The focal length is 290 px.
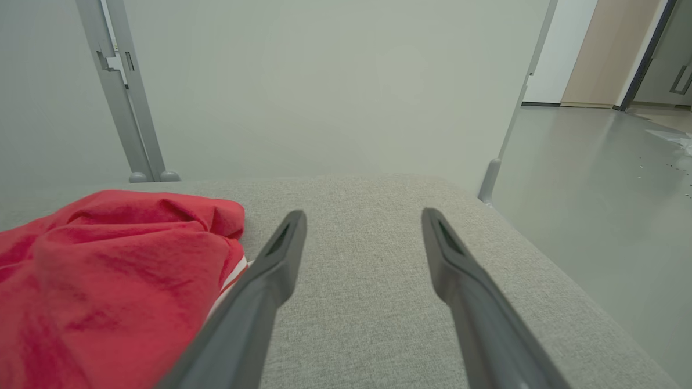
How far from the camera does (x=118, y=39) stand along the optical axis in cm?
54.5

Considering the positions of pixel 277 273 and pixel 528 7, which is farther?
pixel 528 7

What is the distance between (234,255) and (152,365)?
8.6 cm

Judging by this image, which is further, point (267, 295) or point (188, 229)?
point (188, 229)

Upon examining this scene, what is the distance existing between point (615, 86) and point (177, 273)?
4710 millimetres

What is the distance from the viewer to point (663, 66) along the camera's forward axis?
3.088 metres

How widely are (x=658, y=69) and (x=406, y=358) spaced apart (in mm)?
4946

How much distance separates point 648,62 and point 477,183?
402.2cm

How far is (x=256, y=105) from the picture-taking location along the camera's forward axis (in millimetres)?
665

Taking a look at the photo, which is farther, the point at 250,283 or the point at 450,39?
the point at 450,39

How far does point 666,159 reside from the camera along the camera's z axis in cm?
197.4

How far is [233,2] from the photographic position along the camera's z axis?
0.558 metres

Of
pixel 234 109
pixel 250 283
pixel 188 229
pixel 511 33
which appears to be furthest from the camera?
pixel 511 33

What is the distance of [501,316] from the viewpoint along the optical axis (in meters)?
0.063

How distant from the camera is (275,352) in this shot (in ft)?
0.630

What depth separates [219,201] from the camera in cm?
25.6

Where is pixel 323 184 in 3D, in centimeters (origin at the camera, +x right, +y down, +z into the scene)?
(-3.3, -1.4, 41.4)

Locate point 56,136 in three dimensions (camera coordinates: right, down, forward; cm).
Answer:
(-62.5, -12.5, 60.1)

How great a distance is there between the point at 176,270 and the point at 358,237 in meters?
0.176

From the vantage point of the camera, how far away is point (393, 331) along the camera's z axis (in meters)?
0.213

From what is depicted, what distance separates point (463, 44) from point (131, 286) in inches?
31.69

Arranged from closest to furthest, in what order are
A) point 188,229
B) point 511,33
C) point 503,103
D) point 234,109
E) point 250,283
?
point 250,283 < point 188,229 < point 234,109 < point 511,33 < point 503,103

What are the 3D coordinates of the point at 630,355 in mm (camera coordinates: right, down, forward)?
(227, 129, 211)
